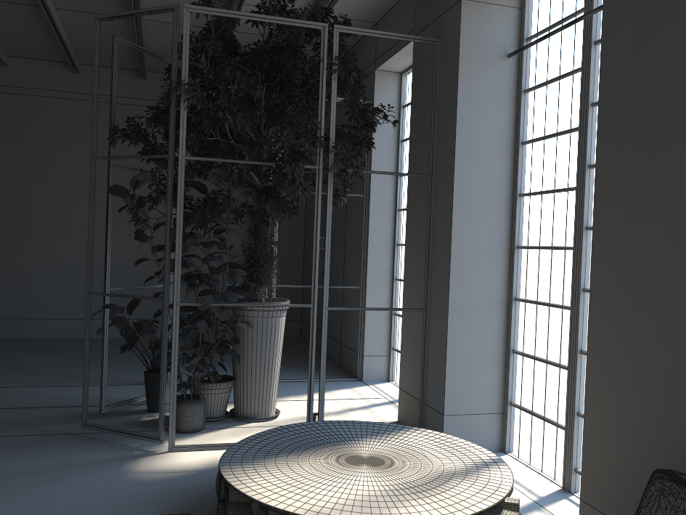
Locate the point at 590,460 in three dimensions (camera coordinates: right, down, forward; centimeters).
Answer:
(131, 107, 341)

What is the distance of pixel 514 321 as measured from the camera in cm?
522

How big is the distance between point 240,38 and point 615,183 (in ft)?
21.1

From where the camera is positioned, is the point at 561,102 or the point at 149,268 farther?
the point at 149,268

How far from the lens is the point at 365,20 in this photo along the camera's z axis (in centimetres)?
767

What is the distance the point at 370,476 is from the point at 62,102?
343 inches

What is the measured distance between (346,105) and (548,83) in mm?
1646

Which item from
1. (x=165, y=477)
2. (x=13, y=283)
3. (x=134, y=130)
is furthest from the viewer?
(x=13, y=283)

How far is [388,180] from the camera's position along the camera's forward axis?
783 cm

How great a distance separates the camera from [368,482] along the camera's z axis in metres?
3.43

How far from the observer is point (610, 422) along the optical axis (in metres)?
3.27

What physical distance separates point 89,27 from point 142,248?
11.5 feet

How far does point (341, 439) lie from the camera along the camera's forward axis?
4189 mm

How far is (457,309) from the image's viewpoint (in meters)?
5.14

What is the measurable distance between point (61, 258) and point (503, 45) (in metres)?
7.72

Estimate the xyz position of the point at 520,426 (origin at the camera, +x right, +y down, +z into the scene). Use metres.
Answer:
(1.41, 1.33, 5.09)

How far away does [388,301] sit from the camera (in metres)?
7.86

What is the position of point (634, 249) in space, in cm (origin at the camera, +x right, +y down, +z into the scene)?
(142, -4, 314)

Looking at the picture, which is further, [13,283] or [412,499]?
[13,283]

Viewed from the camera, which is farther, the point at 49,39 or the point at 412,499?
the point at 49,39

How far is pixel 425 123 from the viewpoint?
224 inches

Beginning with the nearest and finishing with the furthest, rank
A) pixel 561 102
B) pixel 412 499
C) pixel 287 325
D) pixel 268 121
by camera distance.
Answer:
pixel 412 499 < pixel 561 102 < pixel 268 121 < pixel 287 325

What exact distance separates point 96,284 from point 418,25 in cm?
682
